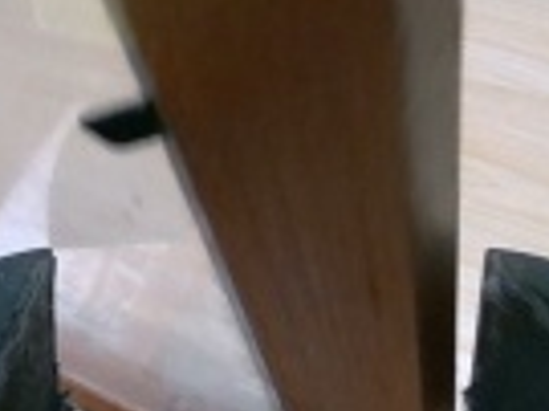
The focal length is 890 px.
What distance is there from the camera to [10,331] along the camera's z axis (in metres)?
0.077

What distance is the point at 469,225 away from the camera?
0.889ft

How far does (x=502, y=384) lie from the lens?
0.089m

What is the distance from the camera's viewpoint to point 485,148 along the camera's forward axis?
11.65 inches
